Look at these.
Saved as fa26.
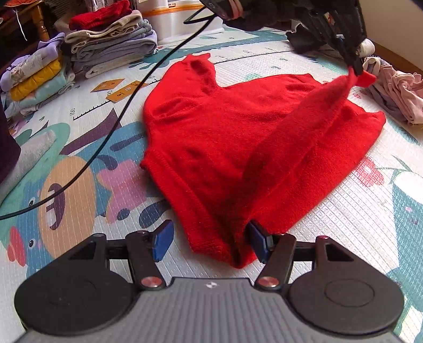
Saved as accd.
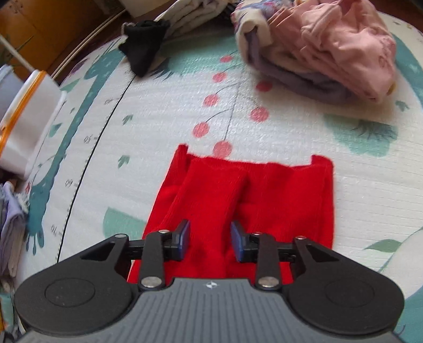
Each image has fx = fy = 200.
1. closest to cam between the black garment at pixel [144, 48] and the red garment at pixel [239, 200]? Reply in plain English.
The red garment, I think.
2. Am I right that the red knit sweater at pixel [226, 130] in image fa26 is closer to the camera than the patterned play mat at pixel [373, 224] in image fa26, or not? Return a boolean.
False
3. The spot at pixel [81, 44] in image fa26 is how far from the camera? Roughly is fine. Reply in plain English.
Approximately 39 centimeters.
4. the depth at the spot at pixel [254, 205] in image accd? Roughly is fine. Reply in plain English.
It's roughly 18 centimeters from the lens.
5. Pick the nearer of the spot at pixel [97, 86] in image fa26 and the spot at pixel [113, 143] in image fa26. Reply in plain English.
The spot at pixel [113, 143] in image fa26, it seems.
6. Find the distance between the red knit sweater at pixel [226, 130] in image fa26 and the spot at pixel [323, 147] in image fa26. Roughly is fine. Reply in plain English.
That's roughly 13 centimeters.
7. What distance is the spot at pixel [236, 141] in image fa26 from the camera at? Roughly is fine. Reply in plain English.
Roughly 24 centimeters.
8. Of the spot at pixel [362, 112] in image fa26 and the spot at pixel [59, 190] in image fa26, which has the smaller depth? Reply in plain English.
I'd say the spot at pixel [59, 190] in image fa26.
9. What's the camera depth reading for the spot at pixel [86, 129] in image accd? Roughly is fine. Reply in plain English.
38 centimeters from the camera.
